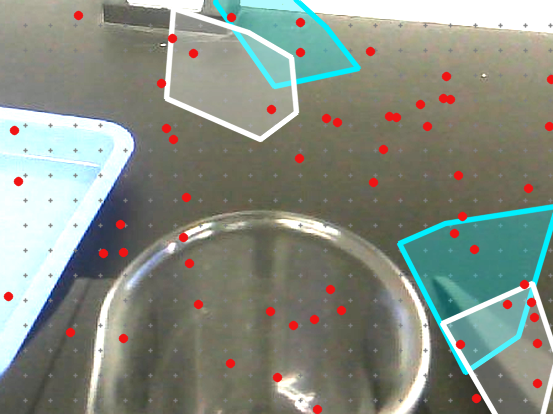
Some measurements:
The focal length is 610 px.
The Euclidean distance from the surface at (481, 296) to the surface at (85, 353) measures 35.1 centimeters.
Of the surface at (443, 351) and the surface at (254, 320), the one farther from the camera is the surface at (254, 320).
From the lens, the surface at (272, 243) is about 11.7 centimeters away.
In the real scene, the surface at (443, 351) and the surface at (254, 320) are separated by 3.8 centimeters, point to point.
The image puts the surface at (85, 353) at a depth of 9.1 centimeters.
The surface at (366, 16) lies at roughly 74.5 centimeters from the camera.
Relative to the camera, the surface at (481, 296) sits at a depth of 40.2 centimeters.
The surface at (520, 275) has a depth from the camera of 42.1 centimeters.
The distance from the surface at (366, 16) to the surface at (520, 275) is 43.3 centimeters.
